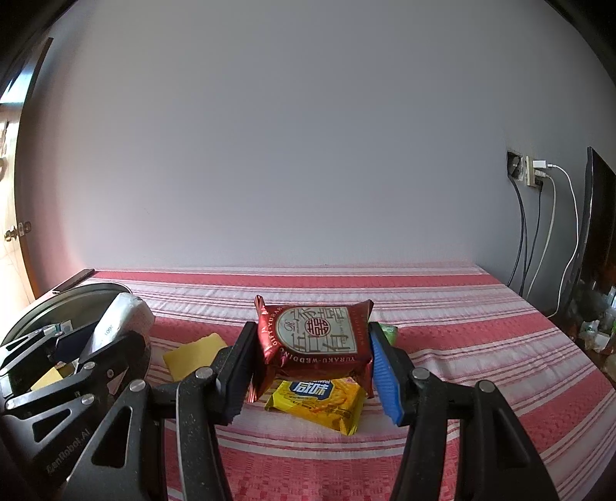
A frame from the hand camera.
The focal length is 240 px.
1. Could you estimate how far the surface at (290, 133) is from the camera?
39.6 cm
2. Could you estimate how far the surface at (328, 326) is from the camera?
10.6 cm
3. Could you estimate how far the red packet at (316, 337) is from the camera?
10.1 cm
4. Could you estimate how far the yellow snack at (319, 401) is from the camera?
16.5 cm
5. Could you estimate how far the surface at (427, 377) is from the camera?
7.2 cm
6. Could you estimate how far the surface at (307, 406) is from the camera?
16.0 cm
